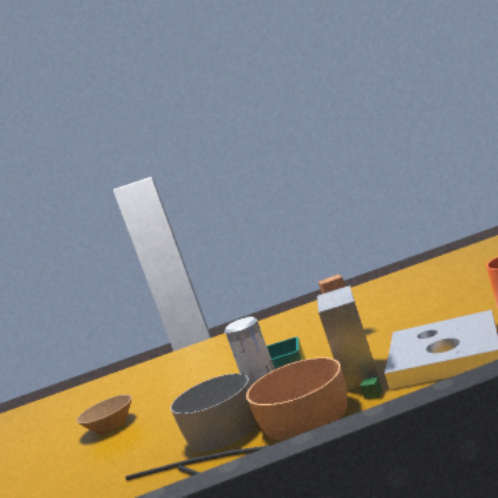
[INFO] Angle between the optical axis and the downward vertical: 82 degrees
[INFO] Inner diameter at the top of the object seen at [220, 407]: 0.117 m
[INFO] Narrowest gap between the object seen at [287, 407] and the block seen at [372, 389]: 0.019 m
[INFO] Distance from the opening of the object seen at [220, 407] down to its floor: 0.060 m
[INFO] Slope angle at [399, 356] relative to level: 0 degrees
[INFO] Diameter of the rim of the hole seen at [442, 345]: 0.050 m
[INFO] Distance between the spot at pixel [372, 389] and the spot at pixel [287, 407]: 0.132 m
